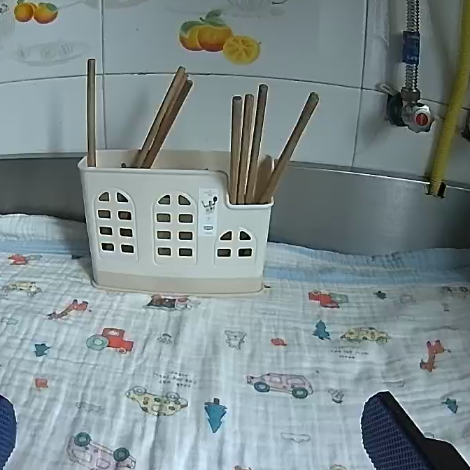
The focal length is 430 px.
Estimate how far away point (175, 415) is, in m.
0.322
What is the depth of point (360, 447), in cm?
29.1
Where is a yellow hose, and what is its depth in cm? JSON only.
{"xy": [468, 19], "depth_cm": 36.0}
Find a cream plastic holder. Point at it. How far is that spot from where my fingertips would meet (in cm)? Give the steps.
Where the fingertips would meet: at (189, 395), depth ≈ 12.9 cm
Cream plastic holder: at (165, 228), depth ≈ 43.0 cm
Ahead = object depth - fingertip depth = 43.0 - 12.9 = 30.1 cm
Right of the fingertips ≈ -2.1 cm
Down from the fingertips ≈ -8.5 cm
Straight-line distance = √(ahead² + right² + down²) = √(30.1² + (-2.1)² + (-8.5)²) = 31.3 cm
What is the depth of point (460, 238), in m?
0.529
